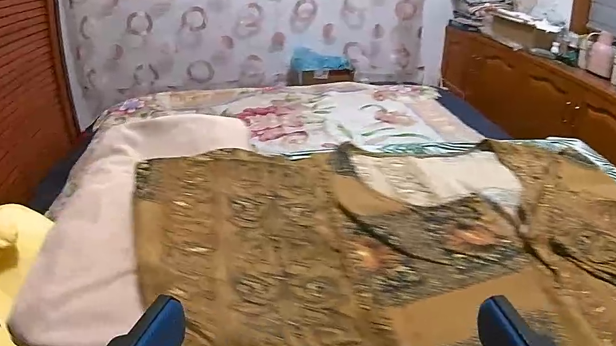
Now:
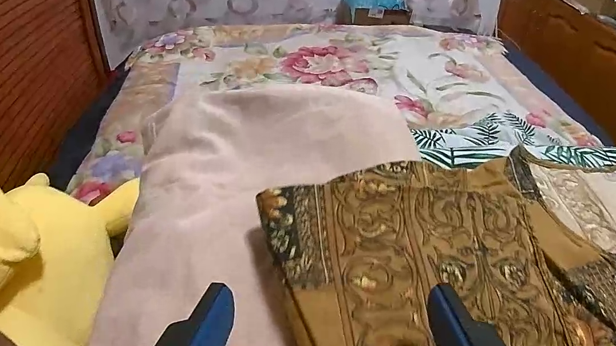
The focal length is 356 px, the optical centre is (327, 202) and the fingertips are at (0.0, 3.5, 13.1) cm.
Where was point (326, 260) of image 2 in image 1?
[159, 191]
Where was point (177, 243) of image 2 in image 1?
[94, 197]
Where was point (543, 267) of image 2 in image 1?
[333, 210]
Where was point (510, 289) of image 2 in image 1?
[292, 219]
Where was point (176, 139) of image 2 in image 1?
[105, 149]
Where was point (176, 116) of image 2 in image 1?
[107, 137]
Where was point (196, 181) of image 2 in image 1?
[111, 169]
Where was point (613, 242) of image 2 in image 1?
[427, 200]
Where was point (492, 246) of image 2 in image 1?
[285, 195]
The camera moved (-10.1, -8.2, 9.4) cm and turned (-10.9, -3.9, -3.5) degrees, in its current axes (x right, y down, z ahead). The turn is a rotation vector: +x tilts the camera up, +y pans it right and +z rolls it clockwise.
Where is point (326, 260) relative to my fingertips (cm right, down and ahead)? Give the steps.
Same point in image 1: (159, 191)
Lens distortion: noticeable, but triangulation still works here
Without the rotation = (159, 191) rotated by (10.9, 3.9, 3.5) degrees = (187, 114)
Parallax in y = 114 - 260 = -146 px
Pixels from centre = 114 - 202 = -88 px
Depth = (focal length * move down - pixels from centre * move ahead) / parallax = (356 * (-8.2) - (-88) * 9.4) / (-146) = (-2919.2 - (-827.2)) / (-146) = -2092 / (-146) = 14.3 cm
Right of the camera = (x - centre x) * depth / focal length = (326 - 327) * 14.3 / 356 = 0.0 cm
Down from the camera = (y - centre y) * depth / focal length = (260 - 202) * 14.3 / 356 = 2.3 cm
Offset = (right, down, depth) - fingertips = (0.0, 2.3, 14.3) - (0.0, 3.5, 13.1) = (0.0, -1.2, 1.2) cm
If I closed now, would that point be between the fingertips? maybe
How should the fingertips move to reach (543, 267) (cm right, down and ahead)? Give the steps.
Same point in image 1: (333, 210)
Lens distortion: too large to triangulate
Estimated depth ≈ 17.6 cm
Right of the camera ≈ 12.6 cm
Down from the camera ≈ 3.8 cm
Offset = (right, down, depth) - fingertips = (12.6, 3.8, 17.6) - (0.0, 3.5, 13.1) = (12.6, 0.3, 4.5) cm
If I closed now, would that point be between the fingertips? no
